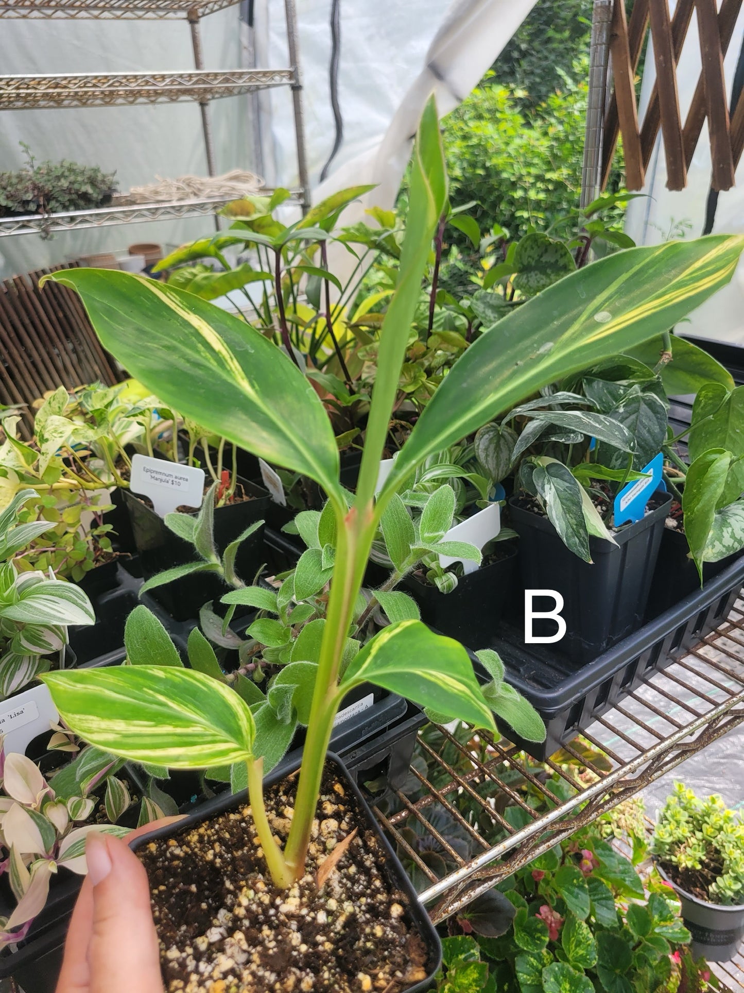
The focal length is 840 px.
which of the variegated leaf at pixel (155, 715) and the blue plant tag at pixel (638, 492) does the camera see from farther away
The blue plant tag sits farther back.
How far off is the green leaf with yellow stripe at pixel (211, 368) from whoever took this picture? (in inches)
That's 12.6 in.
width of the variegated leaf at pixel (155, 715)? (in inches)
Best guess: 1.4 in.
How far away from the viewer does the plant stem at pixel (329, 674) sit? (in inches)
Somewhere near 13.2 in.
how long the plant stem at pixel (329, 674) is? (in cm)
I'd guess 14.7 cm.
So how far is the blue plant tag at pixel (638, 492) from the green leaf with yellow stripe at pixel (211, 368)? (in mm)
335 mm
